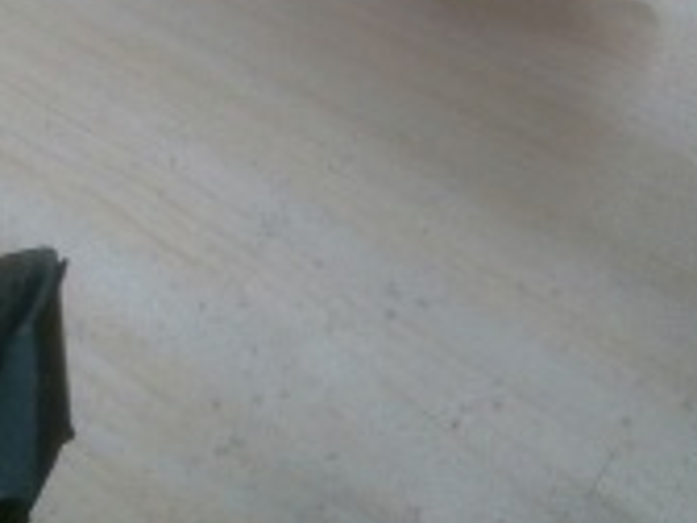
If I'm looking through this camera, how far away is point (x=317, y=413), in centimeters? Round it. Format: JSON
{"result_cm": 14}
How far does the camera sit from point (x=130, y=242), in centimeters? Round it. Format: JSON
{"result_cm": 15}
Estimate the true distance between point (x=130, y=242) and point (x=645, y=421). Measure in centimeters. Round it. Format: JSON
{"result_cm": 9}
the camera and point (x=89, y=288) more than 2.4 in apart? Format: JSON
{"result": true}
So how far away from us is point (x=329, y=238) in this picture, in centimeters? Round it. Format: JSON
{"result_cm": 15}
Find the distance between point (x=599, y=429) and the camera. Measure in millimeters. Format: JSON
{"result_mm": 136}
